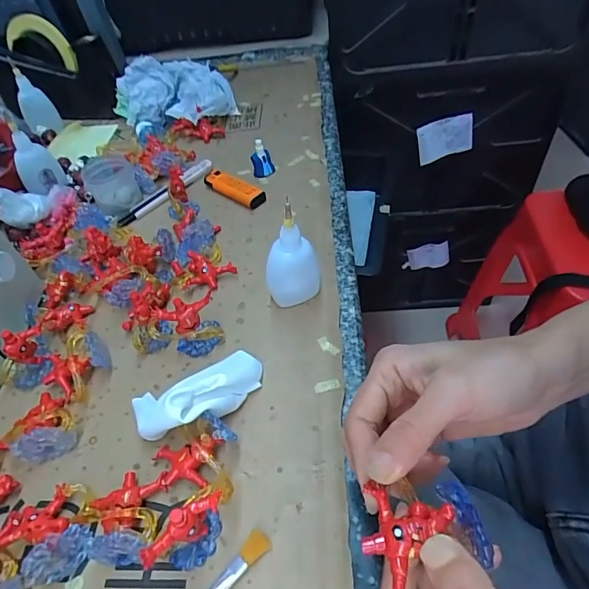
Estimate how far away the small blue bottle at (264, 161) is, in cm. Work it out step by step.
Edge pixels: (255, 139), (269, 176)
Physical size ≈ 4.4 cm
Apparent size = √((269 − 255)² + (176 − 139)²) = 40 px
Focal length ≈ 430 px
Depth = focal length × physical size ÷ apparent size = 430 × 4.4 ÷ 40 = 47.3 cm
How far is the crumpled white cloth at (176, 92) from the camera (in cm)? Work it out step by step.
Edge pixels: (115, 96), (232, 89)
Physical size ≈ 15.7 cm
Apparent size = √((232 − 115)² + (96 − 89)²) = 117 px
Depth = focal length × physical size ÷ apparent size = 430 × 15.7 ÷ 117 = 57.7 cm
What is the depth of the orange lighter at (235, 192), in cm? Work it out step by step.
Edge pixels: (206, 175), (263, 203)
Physical size ≈ 6.9 cm
Apparent size = √((263 − 206)² + (203 − 175)²) = 64 px
Depth = focal length × physical size ÷ apparent size = 430 × 6.9 ÷ 64 = 46.4 cm
